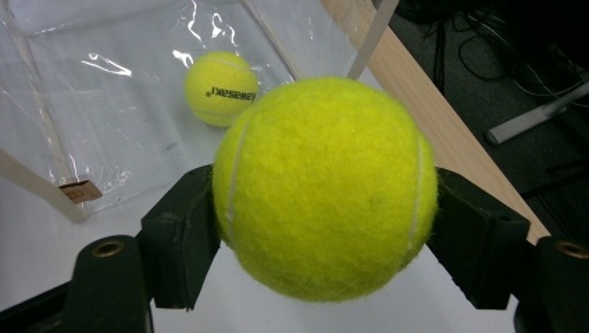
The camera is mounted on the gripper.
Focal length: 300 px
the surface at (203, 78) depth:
25 centimetres
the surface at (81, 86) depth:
29 centimetres
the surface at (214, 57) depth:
25 centimetres
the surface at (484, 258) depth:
7 centimetres
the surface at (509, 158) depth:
122 centimetres
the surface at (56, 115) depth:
27 centimetres
